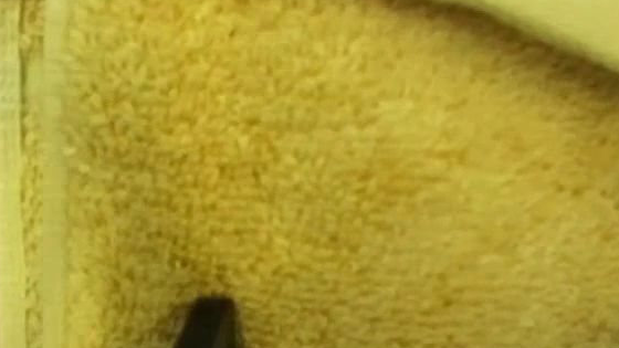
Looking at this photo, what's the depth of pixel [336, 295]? It's 15.6 cm away.
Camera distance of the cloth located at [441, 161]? Around 15.3 cm.
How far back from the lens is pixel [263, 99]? That's 15.3 cm.
